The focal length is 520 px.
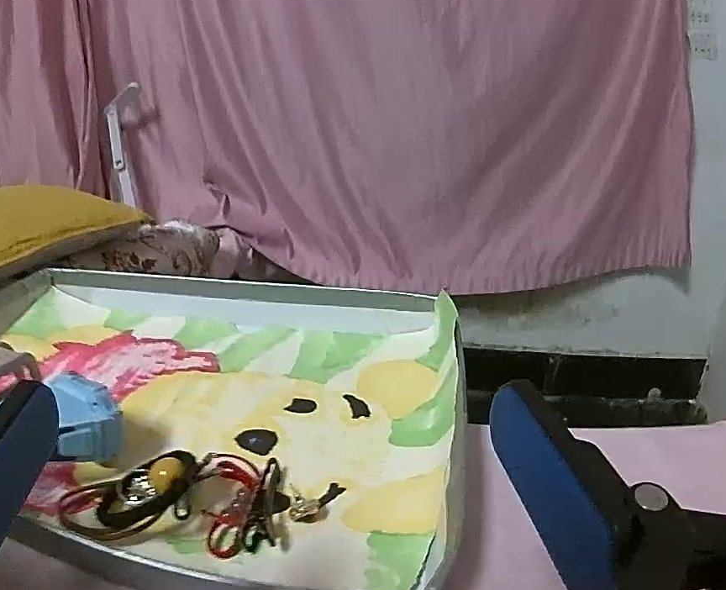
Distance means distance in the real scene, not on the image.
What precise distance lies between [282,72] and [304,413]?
111.5 centimetres

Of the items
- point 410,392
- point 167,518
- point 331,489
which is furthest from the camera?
point 410,392

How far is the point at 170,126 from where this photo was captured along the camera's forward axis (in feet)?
4.383

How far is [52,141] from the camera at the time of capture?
1387mm

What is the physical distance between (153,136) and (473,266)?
3.166 ft

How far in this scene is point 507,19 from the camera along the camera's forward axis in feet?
3.358

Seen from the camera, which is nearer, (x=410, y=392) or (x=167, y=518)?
(x=167, y=518)

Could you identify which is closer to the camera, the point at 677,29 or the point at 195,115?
the point at 677,29

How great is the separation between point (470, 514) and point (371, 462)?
0.057 m

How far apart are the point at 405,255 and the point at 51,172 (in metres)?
1.163

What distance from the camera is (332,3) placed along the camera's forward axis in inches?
42.89

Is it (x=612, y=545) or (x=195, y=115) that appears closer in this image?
(x=612, y=545)

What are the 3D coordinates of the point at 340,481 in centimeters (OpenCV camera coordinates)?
(-0.8, 9.1, 24.1)

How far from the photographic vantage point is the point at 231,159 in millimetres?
1335

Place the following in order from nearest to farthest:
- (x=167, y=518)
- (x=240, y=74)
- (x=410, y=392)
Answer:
(x=167, y=518)
(x=410, y=392)
(x=240, y=74)

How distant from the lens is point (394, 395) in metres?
0.307

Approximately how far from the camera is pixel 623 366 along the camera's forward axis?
1.372 m

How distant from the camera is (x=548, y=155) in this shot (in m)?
1.157

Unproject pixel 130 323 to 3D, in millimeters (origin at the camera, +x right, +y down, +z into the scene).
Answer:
(-184, 26, 384)

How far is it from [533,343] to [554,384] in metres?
0.147

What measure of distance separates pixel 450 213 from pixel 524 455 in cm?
120.7

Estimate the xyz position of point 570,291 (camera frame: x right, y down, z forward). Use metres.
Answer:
(0.563, 0.001, 1.323)

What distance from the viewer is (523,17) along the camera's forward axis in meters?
1.014
